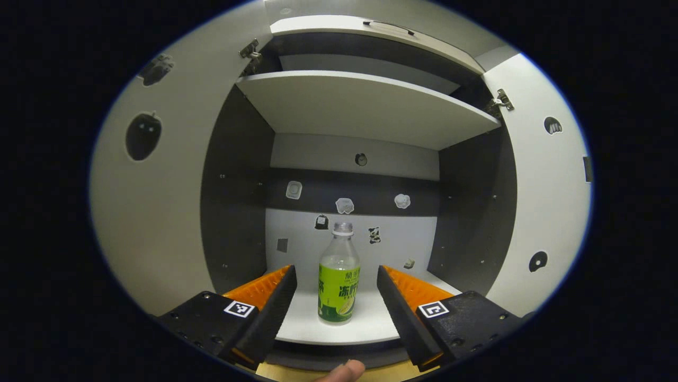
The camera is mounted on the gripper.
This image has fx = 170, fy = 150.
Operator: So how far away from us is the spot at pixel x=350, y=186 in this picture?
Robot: ~417 mm
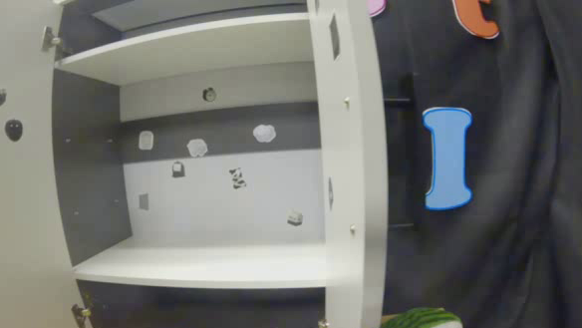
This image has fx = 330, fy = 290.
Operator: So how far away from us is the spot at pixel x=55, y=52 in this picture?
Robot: ~462 mm
